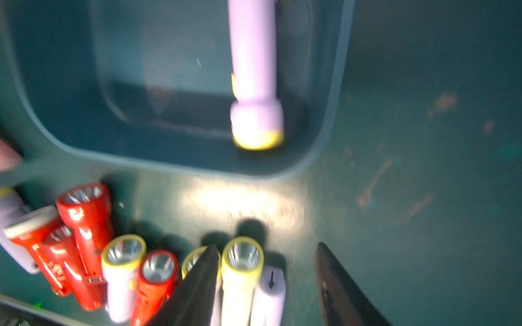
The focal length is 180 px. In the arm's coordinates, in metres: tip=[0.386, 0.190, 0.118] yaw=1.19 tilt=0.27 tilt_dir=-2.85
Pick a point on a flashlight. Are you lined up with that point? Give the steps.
Flashlight: pixel (242, 265)
Spot straight below the gripper: (282, 180)
Gap right in the image ≈ -0.038 m
Gap up in the image ≈ -0.082 m
Image right, in the arm's axes = (cos(yaw), sin(yaw)) = (cos(1.19), sin(1.19)) = (0.372, 0.928)
Image up, in the arm's axes = (-sin(yaw), cos(yaw)) = (-0.928, 0.372)
Move = gap right × image right + gap up × image up = -0.038 × (0.372, 0.928) + (-0.082) × (-0.928, 0.372) = (0.062, -0.066) m
New position = tip + move = (0.386, 0.190) + (0.062, -0.066) = (0.448, 0.124) m
Length of the move = √(0.062² + (-0.066)²) = 0.091 m
Lined up (within 0.02 m)? 0.091 ≥ 0.02, so no
